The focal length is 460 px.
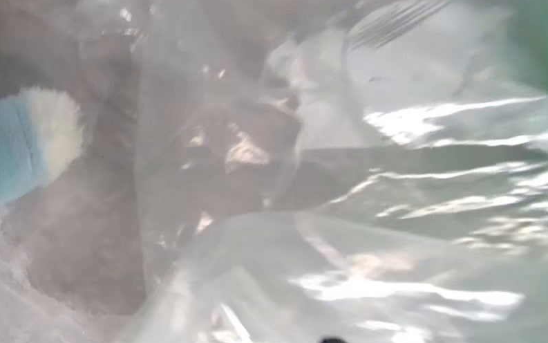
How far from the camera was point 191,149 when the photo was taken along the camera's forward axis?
267mm

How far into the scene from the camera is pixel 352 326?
0.881ft

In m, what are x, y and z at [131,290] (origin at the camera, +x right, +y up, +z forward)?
(-0.071, -0.057, 0.234)

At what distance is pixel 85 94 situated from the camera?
0.248 meters

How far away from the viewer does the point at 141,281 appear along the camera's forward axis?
0.779ft

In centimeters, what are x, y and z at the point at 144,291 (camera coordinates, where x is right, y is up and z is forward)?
(-6.4, -5.8, 23.7)

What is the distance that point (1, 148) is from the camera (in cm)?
17.2

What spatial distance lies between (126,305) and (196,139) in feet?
0.306

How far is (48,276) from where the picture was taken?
21.8 cm

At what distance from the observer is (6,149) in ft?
0.569

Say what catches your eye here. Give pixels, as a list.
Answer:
- clear zip-top bag (390, 149)

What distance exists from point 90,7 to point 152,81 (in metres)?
0.061

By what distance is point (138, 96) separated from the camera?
262 millimetres
